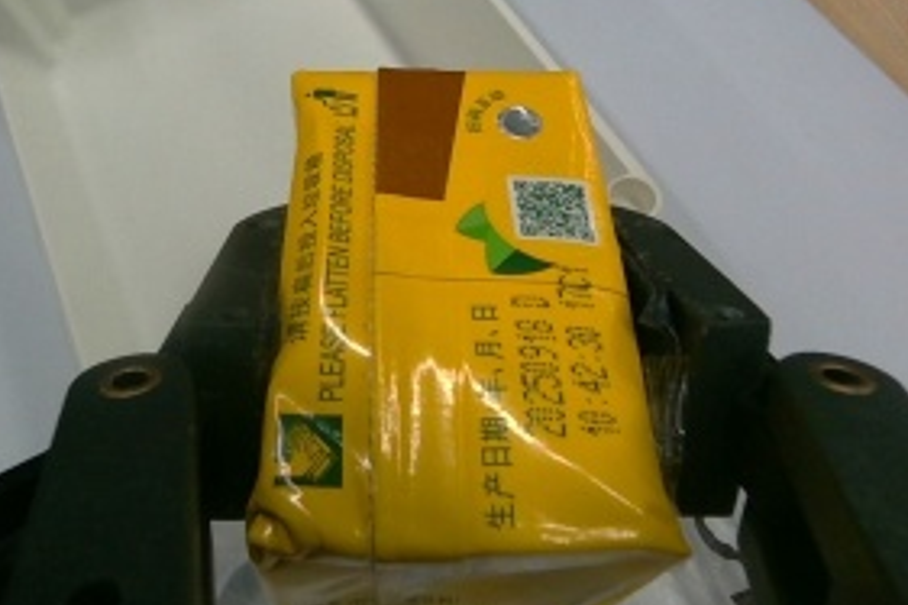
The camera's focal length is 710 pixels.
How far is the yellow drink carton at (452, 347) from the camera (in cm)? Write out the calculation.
Physical size ≈ 4.0 cm
Opposite edges: (279, 347), (638, 347)
Apparent size = 638 − 279 = 359 px
Depth = focal length × physical size ÷ apparent size = 710 × 4.0 ÷ 359 = 7.9 cm
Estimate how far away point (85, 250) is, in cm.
31.2
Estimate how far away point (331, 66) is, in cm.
36.9
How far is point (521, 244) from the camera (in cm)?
8.4
